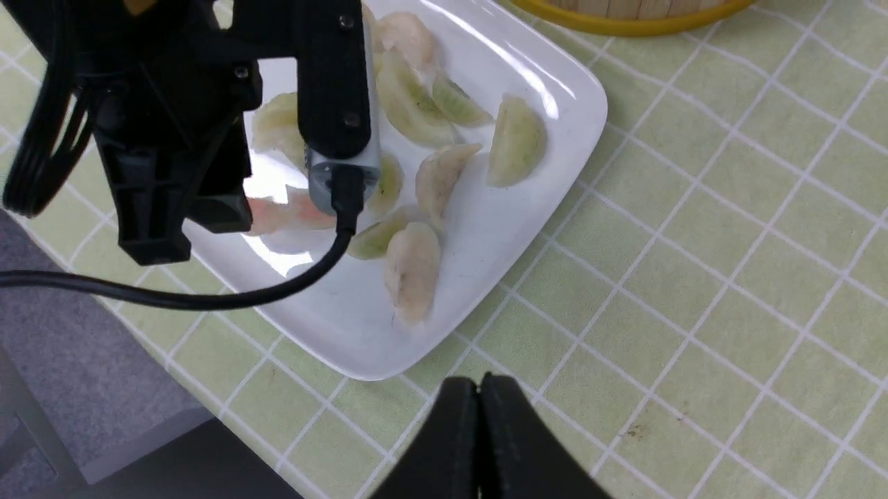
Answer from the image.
The z-distance from the camera to the dumpling at pixel (519,134) is 37.5 cm.
The length of the dumpling at pixel (519,134) is about 5.0 cm.
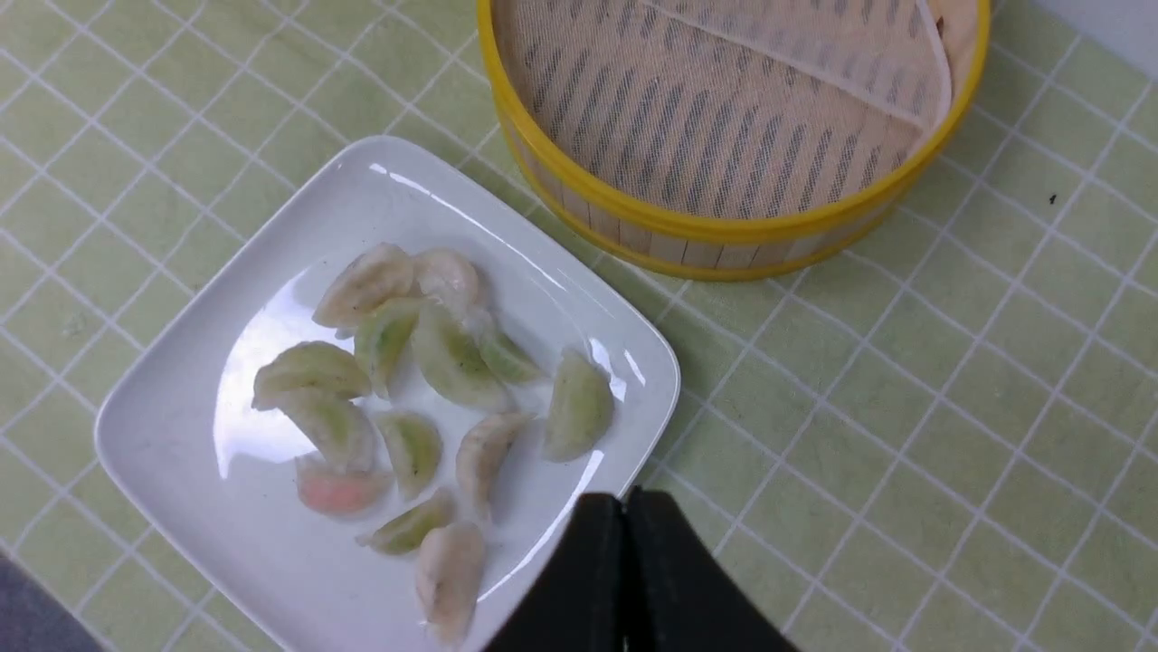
The z-distance from the camera to the dumpling at pixel (375,279) is 43.0 cm.
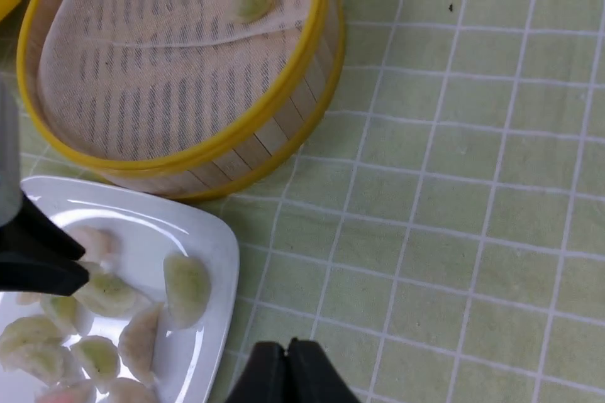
The z-distance from the camera to the dumpling at pixel (183,268) is 42.8 cm.
